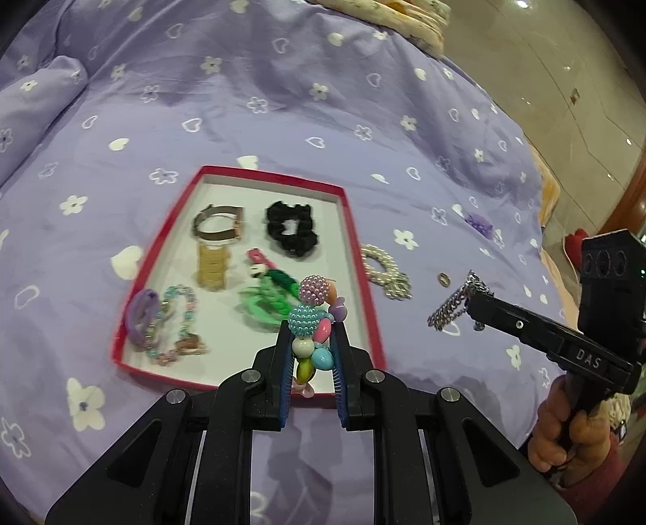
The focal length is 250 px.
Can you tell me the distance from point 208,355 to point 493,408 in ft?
0.986

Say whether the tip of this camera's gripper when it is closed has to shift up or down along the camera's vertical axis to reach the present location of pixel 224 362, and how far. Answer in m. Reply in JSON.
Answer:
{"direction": "down", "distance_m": 0.042}

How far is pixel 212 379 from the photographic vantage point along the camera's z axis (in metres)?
0.166

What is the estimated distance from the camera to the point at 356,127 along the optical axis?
497mm

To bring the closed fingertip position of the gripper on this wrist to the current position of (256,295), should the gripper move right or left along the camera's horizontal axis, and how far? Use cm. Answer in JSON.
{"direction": "left", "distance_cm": 4.7}

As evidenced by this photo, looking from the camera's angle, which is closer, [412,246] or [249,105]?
[412,246]

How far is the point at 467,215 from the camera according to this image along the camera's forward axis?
0.511 m

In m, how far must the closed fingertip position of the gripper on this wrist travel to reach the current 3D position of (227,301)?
0.115

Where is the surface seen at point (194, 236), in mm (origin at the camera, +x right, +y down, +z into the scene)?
(-131, -33, 255)

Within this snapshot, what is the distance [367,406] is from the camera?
0.225ft

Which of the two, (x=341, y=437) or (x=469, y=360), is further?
(x=469, y=360)

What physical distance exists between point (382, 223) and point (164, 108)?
46.4cm

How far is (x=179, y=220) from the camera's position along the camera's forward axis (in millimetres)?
253

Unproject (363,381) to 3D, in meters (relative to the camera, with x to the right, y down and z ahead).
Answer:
(0.017, 0.039, 0.076)

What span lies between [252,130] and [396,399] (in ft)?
1.523

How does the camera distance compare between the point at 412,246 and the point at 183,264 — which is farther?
the point at 412,246

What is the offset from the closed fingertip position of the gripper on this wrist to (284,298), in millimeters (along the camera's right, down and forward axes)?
(-23, -7, 79)

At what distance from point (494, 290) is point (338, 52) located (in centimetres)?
59.1

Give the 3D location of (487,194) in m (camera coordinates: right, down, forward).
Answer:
(0.536, -0.219, 0.601)

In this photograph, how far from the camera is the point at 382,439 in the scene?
0.052 m

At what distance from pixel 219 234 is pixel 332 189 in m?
0.181

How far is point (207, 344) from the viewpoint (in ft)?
0.604

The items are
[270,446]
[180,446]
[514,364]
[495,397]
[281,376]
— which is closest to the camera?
[180,446]

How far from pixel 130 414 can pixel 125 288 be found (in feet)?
0.380

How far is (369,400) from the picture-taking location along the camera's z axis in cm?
7.1

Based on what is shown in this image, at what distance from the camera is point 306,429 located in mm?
146

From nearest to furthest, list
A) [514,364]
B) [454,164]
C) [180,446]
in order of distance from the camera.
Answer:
1. [180,446]
2. [514,364]
3. [454,164]
